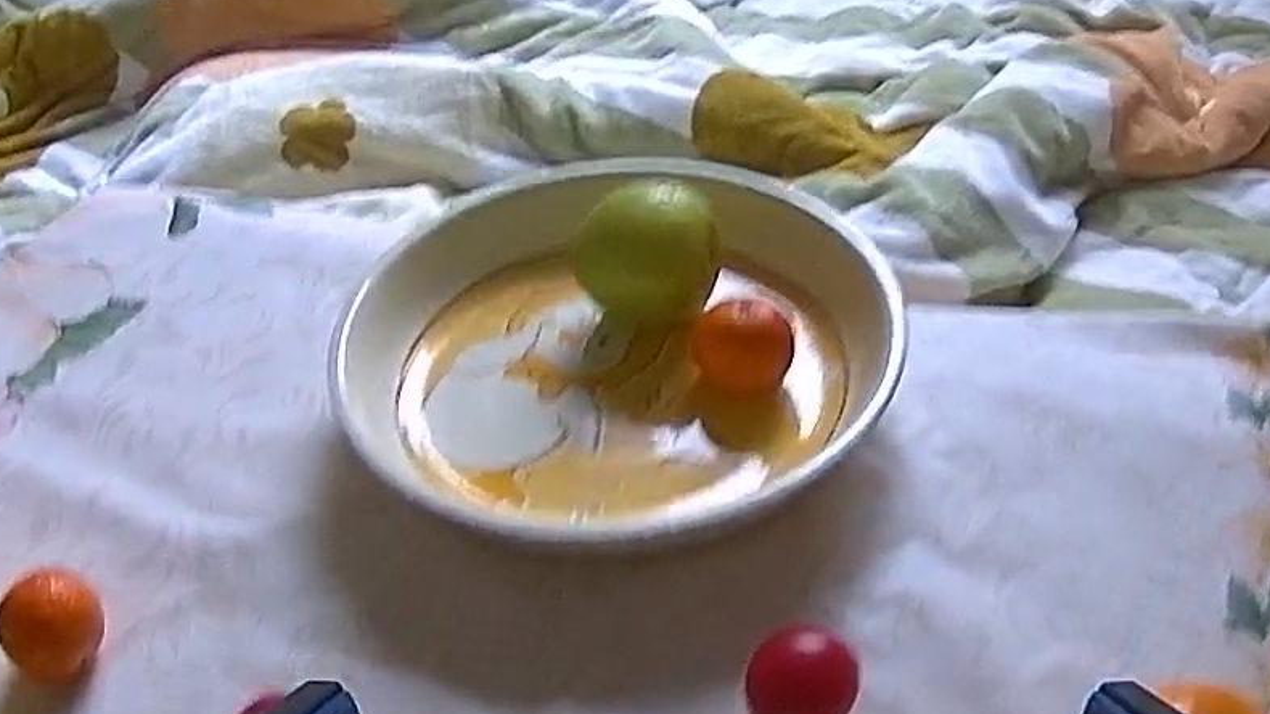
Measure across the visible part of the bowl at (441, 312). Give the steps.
Physical size ≈ 19.2 cm
Edge pixels: (331, 355), (902, 355)
Size in the image = 902 − 331 = 571 px
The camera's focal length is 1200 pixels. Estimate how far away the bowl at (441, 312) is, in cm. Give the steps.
Depth = focal length × physical size / size in the image = 1200 × 19.2 / 571 = 40.4 cm
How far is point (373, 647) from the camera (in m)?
0.348
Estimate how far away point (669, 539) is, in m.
0.344
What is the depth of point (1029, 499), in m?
0.384
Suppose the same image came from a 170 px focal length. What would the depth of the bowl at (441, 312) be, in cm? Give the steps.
Depth = focal length × physical size / size in the image = 170 × 19.2 / 571 = 5.7 cm
